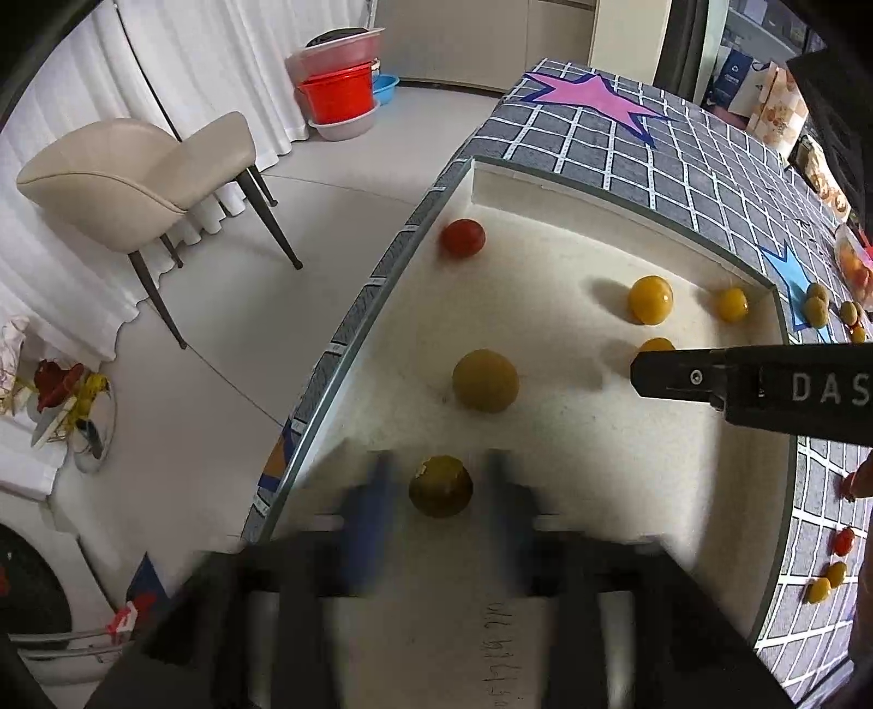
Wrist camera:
**Question:** Find a red tomato and give the pixel.
**Answer:** (x=462, y=238)

**Question:** Give the pixel coordinates of a white shallow box.
**Answer:** (x=628, y=202)

**Question:** Locate an olive fruit and estimate the distance from the camera (inches).
**Answer:** (x=441, y=487), 4.2in

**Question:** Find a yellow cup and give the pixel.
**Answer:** This image doesn't seem to have a yellow cup in it.

